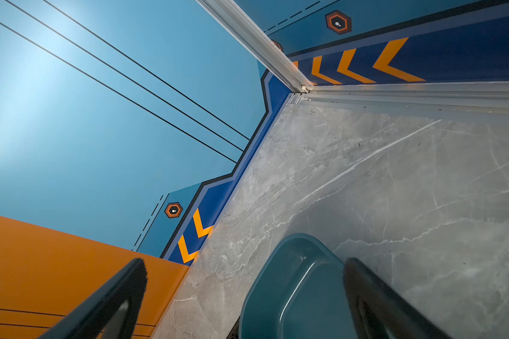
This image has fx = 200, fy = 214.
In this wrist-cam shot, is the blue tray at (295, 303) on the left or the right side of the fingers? right
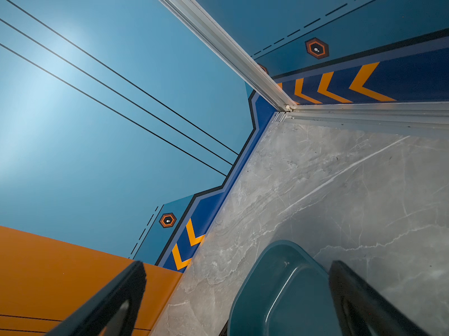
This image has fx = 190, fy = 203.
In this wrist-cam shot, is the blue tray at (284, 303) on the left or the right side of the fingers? right
